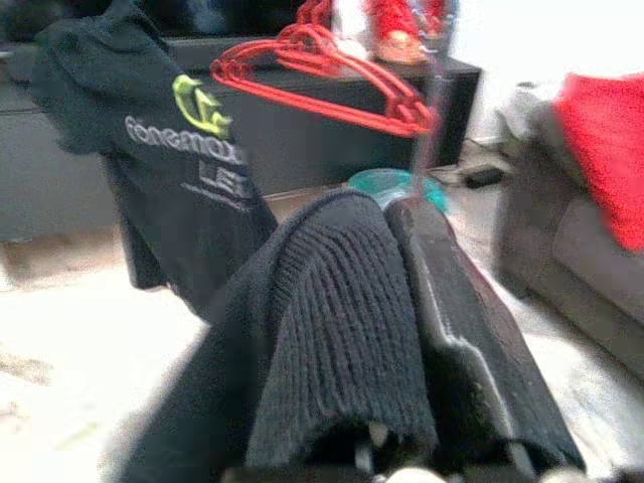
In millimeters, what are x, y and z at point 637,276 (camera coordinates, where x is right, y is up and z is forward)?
(653, -82, 837)

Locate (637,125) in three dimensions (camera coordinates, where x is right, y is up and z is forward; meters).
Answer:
(0.653, 0.231, 0.837)

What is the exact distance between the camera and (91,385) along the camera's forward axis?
3.020ft

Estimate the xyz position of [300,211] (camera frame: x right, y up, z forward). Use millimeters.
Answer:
(-4, 5, 83)

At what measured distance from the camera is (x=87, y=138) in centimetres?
58.2

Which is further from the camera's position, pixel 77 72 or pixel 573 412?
pixel 573 412

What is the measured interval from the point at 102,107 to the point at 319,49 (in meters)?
0.31

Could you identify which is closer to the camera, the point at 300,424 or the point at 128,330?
the point at 300,424

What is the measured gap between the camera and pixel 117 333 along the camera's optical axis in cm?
104.2

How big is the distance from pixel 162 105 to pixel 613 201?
87.9 cm

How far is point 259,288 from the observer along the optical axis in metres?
0.08

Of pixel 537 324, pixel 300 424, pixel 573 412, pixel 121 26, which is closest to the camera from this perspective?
pixel 300 424

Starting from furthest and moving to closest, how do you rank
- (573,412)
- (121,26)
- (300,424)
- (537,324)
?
(537,324) > (573,412) > (121,26) > (300,424)

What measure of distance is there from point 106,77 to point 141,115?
61 mm

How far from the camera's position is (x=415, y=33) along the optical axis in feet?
4.17

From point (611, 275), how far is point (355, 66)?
746 millimetres

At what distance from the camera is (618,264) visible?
2.834 ft

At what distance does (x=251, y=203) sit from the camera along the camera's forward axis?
1.835ft

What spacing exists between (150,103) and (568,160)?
877 mm

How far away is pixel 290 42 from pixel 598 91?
2.269ft

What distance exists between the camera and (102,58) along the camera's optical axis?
0.51 meters

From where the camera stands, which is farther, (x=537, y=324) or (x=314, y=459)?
(x=537, y=324)

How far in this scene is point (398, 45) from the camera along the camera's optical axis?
126.0cm
